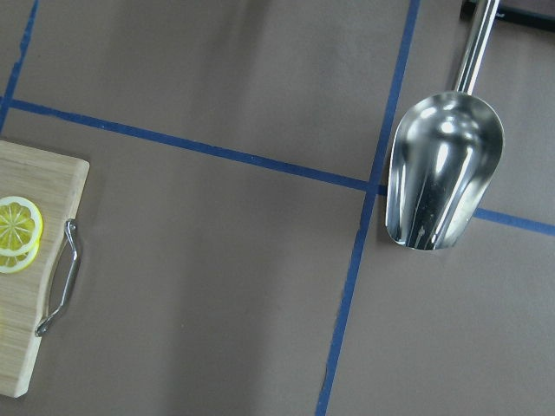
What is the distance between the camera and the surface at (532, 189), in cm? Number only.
39.6
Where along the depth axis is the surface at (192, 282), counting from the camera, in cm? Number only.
40.1
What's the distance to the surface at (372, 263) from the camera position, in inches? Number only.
15.6
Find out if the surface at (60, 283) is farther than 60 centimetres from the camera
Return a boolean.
False
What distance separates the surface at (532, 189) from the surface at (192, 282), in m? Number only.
0.350
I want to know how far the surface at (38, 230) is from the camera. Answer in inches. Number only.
15.5
